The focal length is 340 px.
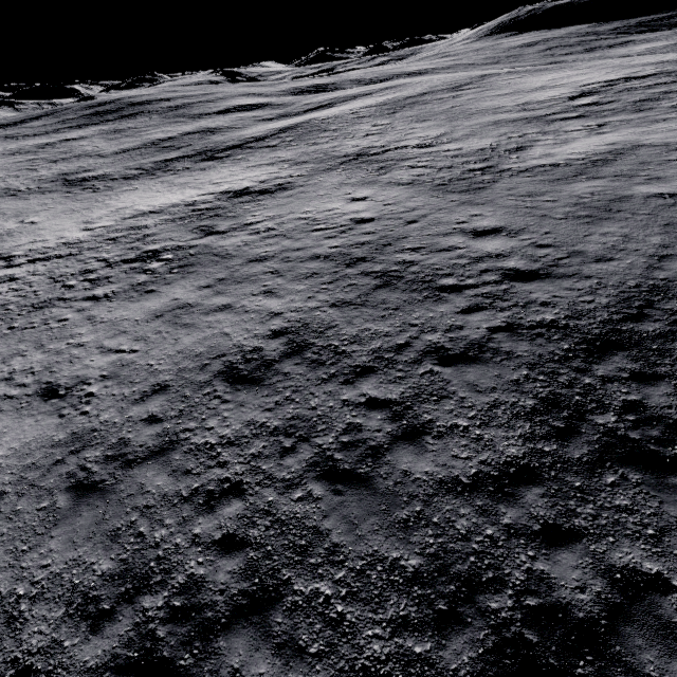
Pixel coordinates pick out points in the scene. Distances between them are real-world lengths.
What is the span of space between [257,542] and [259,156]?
34059mm

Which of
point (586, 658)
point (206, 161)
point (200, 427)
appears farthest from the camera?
point (206, 161)

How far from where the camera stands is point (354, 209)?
1717cm

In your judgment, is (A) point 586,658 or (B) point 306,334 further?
(B) point 306,334

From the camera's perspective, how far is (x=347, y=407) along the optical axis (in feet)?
26.9

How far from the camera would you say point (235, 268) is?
14.7m

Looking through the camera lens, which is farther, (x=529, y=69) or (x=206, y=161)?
(x=529, y=69)

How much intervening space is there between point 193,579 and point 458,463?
540cm

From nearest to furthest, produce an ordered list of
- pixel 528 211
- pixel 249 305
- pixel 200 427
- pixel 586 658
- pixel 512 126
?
pixel 586 658
pixel 200 427
pixel 249 305
pixel 528 211
pixel 512 126

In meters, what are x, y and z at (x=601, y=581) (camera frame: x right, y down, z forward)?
(4.05, 3.74, 5.22)

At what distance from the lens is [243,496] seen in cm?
705

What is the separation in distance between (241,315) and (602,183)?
15.1 m

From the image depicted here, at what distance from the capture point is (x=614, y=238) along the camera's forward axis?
427 inches

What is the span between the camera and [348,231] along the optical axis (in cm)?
1541

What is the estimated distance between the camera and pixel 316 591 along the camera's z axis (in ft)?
18.8

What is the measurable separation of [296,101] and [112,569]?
2923 inches

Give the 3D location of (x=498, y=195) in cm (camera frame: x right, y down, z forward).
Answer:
(703, -629, 1484)

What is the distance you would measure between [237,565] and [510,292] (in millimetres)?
9708

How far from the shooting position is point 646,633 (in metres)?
4.75

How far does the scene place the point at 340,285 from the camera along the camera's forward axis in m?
12.2

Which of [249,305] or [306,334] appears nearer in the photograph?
[306,334]

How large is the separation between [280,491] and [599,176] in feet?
56.3

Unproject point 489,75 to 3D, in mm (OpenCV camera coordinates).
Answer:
(19872, -34654, 44625)
